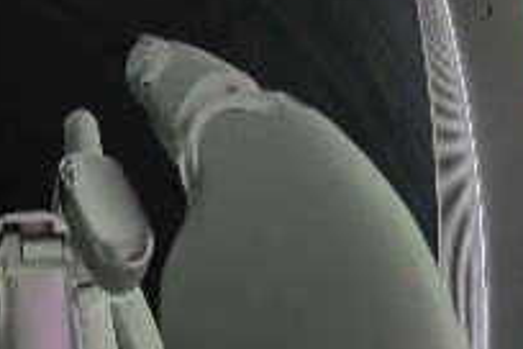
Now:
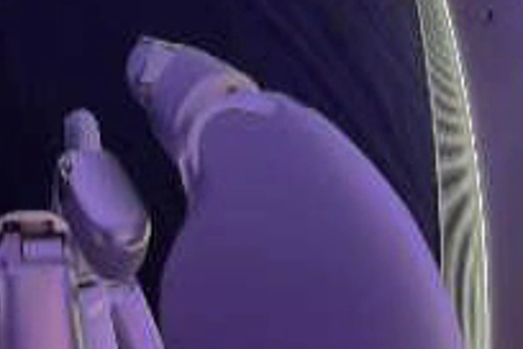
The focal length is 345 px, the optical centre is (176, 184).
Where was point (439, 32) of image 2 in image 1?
[439, 31]
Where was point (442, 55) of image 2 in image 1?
[441, 55]
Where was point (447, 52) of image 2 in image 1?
[446, 52]
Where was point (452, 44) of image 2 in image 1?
[451, 42]
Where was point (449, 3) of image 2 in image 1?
[449, 1]
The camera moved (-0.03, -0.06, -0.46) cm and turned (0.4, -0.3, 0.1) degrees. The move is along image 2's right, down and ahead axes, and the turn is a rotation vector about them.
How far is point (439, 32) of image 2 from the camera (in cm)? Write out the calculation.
Match in image 1: (439, 31)
Lens distortion: too large to triangulate
Depth ~ 198.8 cm
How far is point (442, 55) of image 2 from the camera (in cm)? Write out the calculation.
Match in image 1: (441, 55)
Lens distortion: too large to triangulate
Depth ~ 194.0 cm
